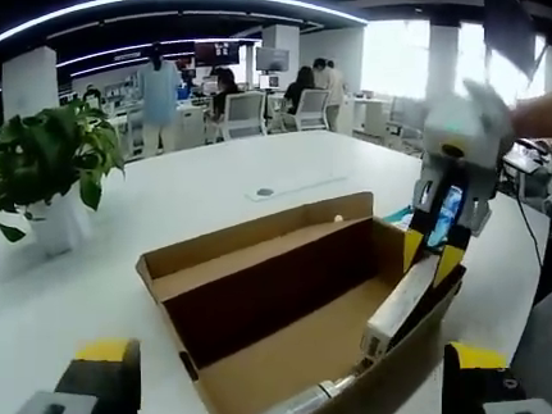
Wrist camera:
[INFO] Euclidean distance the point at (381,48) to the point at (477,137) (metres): 5.435
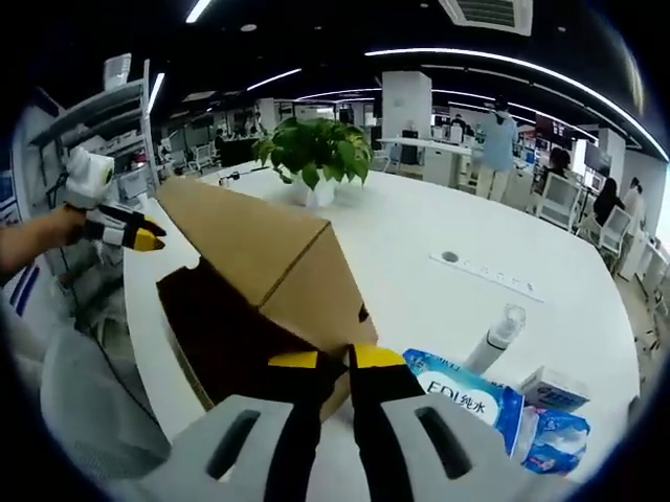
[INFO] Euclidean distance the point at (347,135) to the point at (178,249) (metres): 0.592
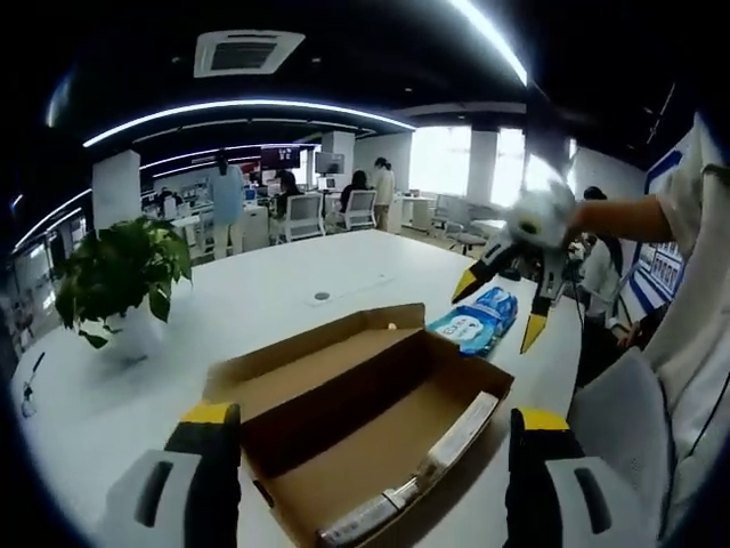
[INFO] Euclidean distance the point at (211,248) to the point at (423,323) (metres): 2.962
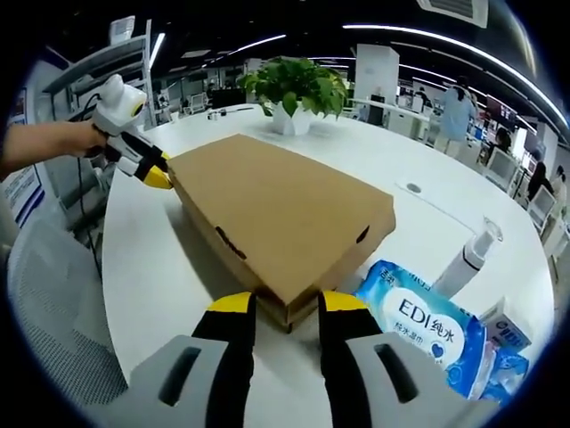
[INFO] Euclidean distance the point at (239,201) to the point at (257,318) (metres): 0.117
